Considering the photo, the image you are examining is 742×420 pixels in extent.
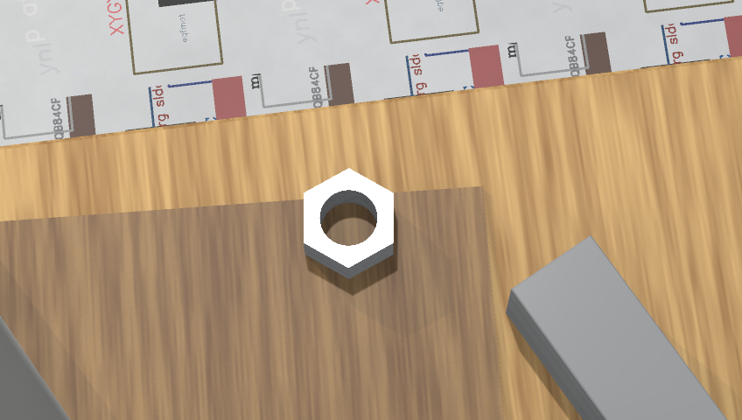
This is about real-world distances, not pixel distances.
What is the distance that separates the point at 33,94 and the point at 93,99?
0.039m

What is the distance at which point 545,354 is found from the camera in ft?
2.790

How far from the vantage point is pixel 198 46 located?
1570 mm

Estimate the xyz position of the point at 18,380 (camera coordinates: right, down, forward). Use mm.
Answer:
(-57, 28, 391)

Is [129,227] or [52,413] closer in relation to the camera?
[52,413]

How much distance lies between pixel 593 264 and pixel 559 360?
3.5 cm

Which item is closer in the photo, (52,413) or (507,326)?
(52,413)

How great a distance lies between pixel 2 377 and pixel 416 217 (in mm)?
505

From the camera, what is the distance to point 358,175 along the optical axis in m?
0.865

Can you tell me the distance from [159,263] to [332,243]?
0.214 ft

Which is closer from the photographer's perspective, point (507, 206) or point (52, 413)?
point (52, 413)

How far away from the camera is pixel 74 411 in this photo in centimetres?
85.9

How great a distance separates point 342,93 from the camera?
5.121ft

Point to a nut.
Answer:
[342,193]

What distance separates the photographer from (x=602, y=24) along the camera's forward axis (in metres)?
1.573

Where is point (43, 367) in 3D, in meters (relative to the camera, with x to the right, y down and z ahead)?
(-0.118, 0.057, 0.864)

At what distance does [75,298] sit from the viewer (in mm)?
871

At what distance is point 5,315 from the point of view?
0.869 meters
